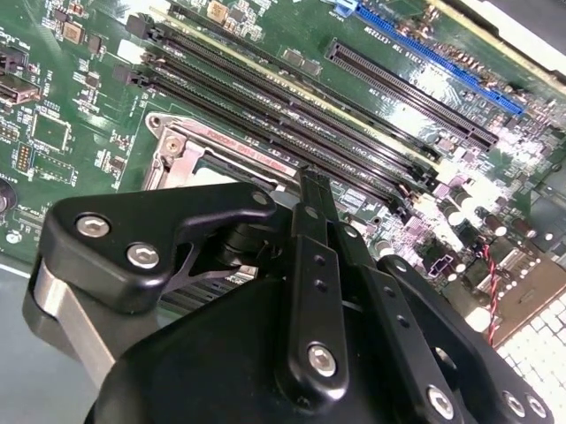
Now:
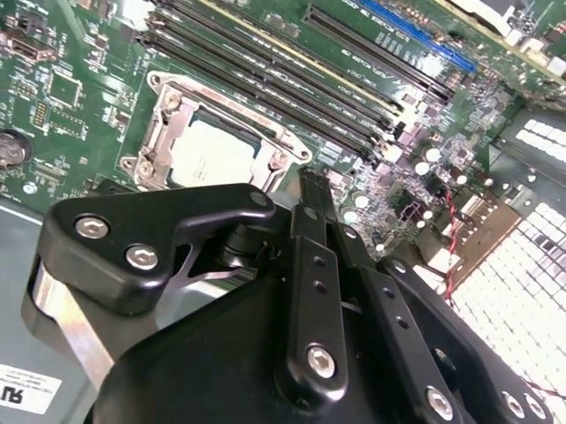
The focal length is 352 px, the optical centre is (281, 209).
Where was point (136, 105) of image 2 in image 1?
[133, 149]
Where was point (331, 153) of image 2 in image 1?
[353, 200]
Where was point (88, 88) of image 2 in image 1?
[78, 131]
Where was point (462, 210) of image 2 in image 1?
[500, 264]
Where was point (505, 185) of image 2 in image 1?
[548, 236]
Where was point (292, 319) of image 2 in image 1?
on the gripper
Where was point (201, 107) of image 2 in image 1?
[207, 152]
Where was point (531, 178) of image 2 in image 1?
out of view
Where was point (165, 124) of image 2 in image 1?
[167, 170]
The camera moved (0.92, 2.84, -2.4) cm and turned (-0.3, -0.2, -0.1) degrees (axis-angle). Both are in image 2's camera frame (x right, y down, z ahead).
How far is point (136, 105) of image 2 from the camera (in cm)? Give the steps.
In image 1: (133, 149)
Lens distortion: small
With the camera's turn undone = (133, 149) rotated by (0.3, 0.2, 0.1) degrees = (134, 147)
Disparity in y = 147 - 105 = 42 px
Pixels from centre = 147 - 209 = -62 px
Depth = (focal length * move down - pixels from centre * move ahead) / disparity = (352 * 2.84 - (-62) * (-2.4)) / 42 = (999.68 - 148.8) / 42 = 850.88 / 42 = 20.3 cm
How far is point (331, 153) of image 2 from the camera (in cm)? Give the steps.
In image 1: (353, 200)
Lens distortion: small
With the camera's turn undone = (353, 200) rotated by (0.3, 0.2, 0.1) degrees = (354, 198)
Disparity in y = 198 - 153 = 45 px
Pixels from centre = 198 - 209 = -11 px
Depth = (focal length * move down - pixels from centre * move ahead) / disparity = (352 * 2.84 - (-11) * (-2.4)) / 45 = (999.68 - 26.4) / 45 = 973.28 / 45 = 21.6 cm
